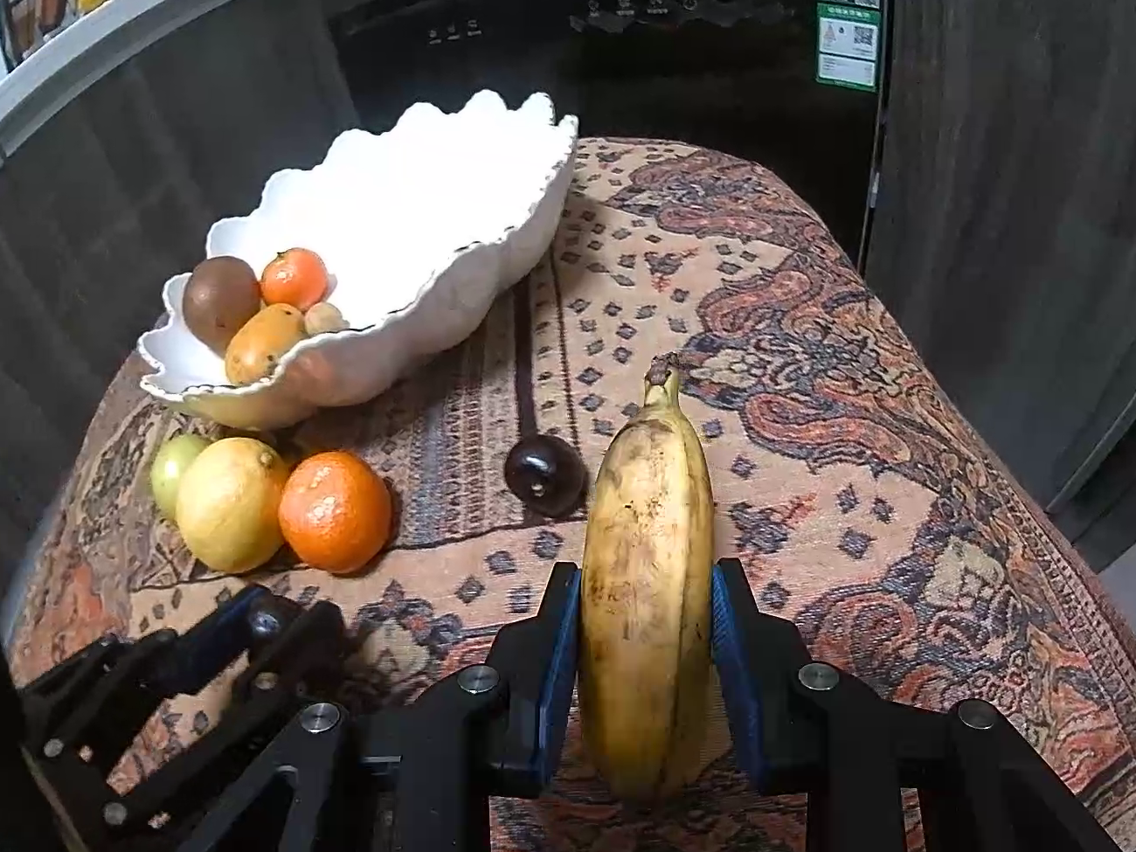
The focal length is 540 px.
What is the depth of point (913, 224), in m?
0.383
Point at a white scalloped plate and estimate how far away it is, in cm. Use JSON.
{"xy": [426, 217], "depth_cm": 32.4}
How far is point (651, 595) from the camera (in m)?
0.103
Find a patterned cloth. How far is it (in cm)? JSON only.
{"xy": [867, 512], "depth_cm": 17.0}
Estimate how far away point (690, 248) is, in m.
0.271
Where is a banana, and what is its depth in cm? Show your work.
Location: (648, 540)
Edges: (582, 576), (709, 578)
Apparent span = √((709 - 582)² + (578 - 576)²) = 127 px
Actual span ≈ 2.7 cm
Distance from the camera = focal length · actual span / apparent span = 540 · 2.7 / 127 = 11.5 cm
